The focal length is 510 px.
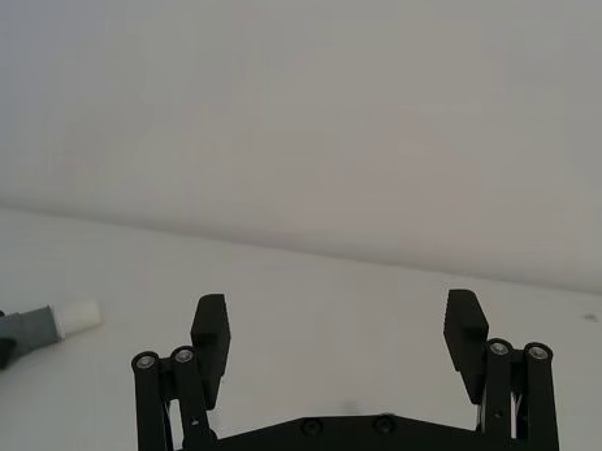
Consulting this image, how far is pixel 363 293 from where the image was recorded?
418 millimetres

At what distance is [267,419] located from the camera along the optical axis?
0.302 metres

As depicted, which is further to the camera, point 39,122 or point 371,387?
point 39,122

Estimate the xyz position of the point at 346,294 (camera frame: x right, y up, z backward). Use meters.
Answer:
(0.038, -0.057, -0.417)

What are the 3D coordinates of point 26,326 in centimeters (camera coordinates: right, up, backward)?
(-17.5, -6.5, -32.6)

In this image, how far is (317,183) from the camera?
43.4 cm

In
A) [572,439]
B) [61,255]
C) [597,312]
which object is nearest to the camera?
[572,439]

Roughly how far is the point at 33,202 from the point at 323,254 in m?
0.335

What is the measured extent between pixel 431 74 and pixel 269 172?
6.16 inches

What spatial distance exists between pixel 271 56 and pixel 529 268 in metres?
0.271

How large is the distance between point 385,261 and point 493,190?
11.3cm

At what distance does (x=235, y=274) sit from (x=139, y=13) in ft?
0.741

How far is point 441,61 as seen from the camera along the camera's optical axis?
356 millimetres

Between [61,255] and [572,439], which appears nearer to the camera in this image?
[572,439]

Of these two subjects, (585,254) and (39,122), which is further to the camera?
(39,122)

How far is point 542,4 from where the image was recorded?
13.14 inches

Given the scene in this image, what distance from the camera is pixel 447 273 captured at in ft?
1.445

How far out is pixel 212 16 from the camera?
0.396 meters

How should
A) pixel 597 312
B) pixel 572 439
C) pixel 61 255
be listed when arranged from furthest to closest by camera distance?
pixel 61 255, pixel 597 312, pixel 572 439

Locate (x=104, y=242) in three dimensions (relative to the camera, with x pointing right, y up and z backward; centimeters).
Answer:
(-18.7, -1.7, -49.3)

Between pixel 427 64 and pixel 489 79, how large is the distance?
0.044 meters

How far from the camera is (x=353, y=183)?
0.424m

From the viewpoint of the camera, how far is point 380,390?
0.318 meters
